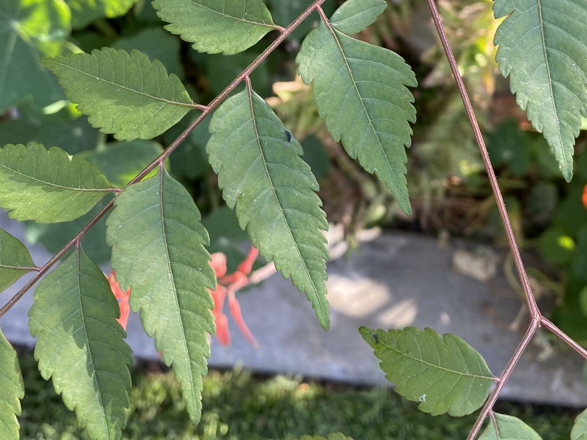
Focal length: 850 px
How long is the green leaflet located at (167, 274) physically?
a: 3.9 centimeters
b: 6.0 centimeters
b
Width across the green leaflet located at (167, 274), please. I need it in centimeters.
2.2 centimeters
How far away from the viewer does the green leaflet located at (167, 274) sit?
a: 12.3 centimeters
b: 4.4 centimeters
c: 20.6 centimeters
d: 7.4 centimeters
c
